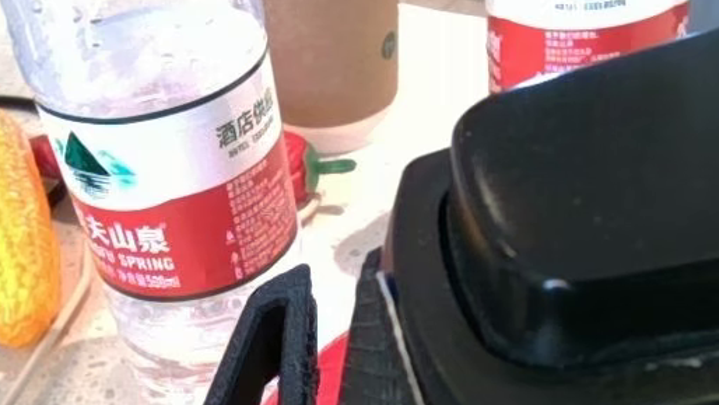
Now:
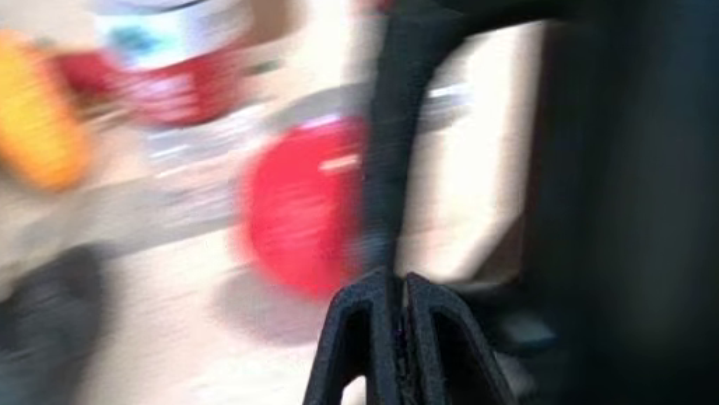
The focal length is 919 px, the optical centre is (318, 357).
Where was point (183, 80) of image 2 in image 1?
[162, 233]
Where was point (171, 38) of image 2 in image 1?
[146, 165]
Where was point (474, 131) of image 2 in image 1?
hidden
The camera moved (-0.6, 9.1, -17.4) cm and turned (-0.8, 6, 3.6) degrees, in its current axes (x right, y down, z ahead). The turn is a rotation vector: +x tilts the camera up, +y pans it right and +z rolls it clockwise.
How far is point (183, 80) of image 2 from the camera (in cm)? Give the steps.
In image 1: (162, 233)
Lens distortion: small
With the camera's turn undone = (162, 233) rotated by (0.8, -6, -3.6) degrees = (52, 230)
Parallax in y = 230 - 80 = 150 px
Pixels from centre = 230 - 357 = -127 px
Depth = (focal length × move down - pixels from centre × move ahead) / parallax = (919 × 9.1 - (-127) × (-17.4)) / 150 = (8362.9 - 2209.8) / 150 = 6153.1 / 150 = 41.0 cm
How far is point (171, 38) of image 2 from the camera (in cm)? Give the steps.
In image 1: (146, 165)
Lens distortion: small
With the camera's turn undone = (146, 165) rotated by (0.8, -6, -3.6) degrees = (31, 161)
Parallax in x = 31 - 171 = -140 px
Pixels from centre = 31 - 318 = -287 px
Depth = (focal length × move right - pixels from centre × move ahead) / parallax = (919 × (-0.6) - (-287) × (-17.4)) / (-140) = (-551.4 - 4993.8) / (-140) = -5545.2 / (-140) = 39.6 cm
